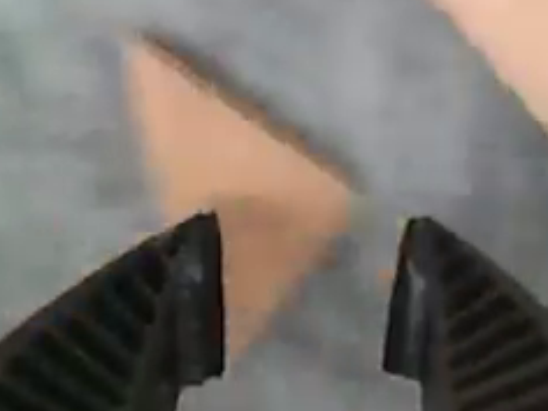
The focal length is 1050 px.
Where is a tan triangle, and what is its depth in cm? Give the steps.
Location: (228, 177)
Endpoints: (162, 210), (302, 142)
Size in the image = sqrt((302 - 162)^2 + (210 - 142)^2) = 156 px
Physical size ≈ 1.9 cm
Distance = focal length * physical size / size in the image = 1050 * 1.9 / 156 = 12.8 cm
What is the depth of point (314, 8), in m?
0.127
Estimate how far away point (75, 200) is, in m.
0.132
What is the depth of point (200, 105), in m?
0.125
